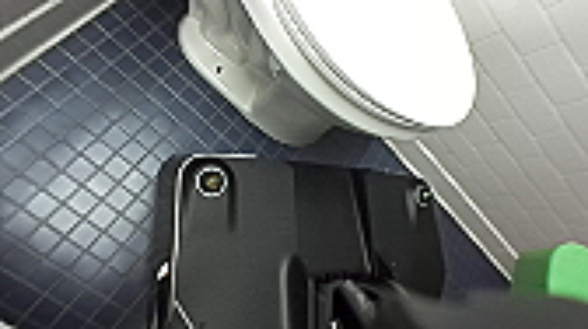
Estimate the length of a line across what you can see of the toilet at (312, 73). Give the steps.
True size ≈ 66.1 cm
Edges: (201, 73), (470, 73)
Size in pixels = 470 - 201 = 269 px
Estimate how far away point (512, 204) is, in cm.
110.2
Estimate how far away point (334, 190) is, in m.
0.739
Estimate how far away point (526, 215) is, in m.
1.092
